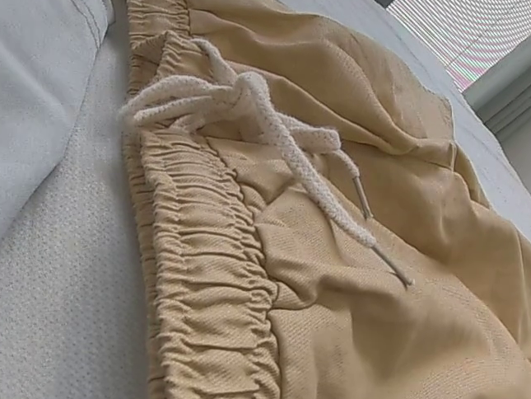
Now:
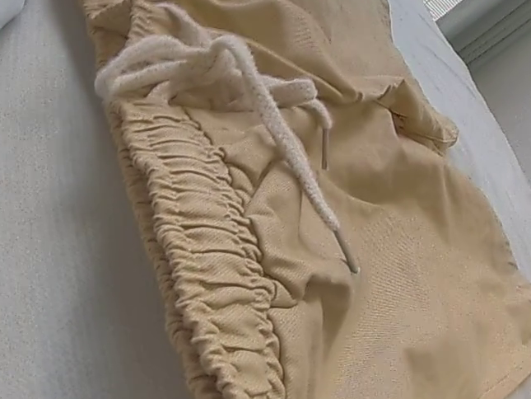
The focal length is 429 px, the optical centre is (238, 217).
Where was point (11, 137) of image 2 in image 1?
[54, 361]
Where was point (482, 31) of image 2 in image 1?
[504, 104]
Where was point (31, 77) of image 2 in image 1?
[76, 259]
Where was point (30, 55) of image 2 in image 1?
[72, 225]
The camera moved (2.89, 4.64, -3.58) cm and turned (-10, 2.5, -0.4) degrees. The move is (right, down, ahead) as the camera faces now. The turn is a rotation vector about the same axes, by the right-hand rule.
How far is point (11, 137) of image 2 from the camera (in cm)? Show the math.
Match in image 1: (54, 361)
Lens distortion: too large to triangulate
Depth ~ 13.9 cm
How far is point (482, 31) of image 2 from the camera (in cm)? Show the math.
Match in image 1: (504, 104)
Lens distortion: too large to triangulate
Depth ~ 181.8 cm
